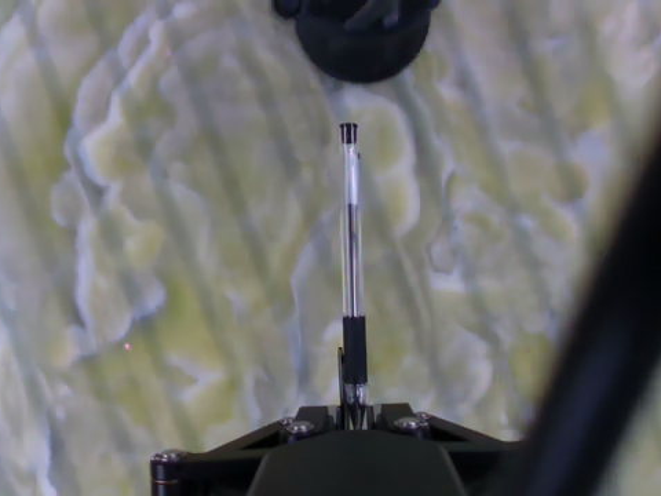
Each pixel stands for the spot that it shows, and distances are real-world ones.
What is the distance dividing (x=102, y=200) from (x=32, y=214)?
4.4cm

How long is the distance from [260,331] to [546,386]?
7.23 inches

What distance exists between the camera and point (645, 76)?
1.245 feet

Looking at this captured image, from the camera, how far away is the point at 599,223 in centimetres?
38.3

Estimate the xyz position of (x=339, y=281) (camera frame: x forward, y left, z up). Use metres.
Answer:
(0.388, -0.006, -0.021)

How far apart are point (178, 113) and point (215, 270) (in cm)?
9.9

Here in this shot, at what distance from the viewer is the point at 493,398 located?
38.9 centimetres

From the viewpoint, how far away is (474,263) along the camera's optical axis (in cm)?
38.7

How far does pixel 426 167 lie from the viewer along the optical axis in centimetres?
38.6

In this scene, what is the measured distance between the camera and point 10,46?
392 millimetres

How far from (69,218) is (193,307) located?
9.4 cm

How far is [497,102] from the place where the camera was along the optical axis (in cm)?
38.3

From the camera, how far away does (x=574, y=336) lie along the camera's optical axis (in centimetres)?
38.7

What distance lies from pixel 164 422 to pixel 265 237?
13.2 cm

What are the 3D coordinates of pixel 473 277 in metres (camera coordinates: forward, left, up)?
(0.387, -0.090, -0.019)

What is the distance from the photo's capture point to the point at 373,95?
0.386 meters

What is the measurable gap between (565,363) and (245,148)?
242 mm

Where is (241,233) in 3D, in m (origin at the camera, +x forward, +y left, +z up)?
(0.391, 0.055, 0.009)
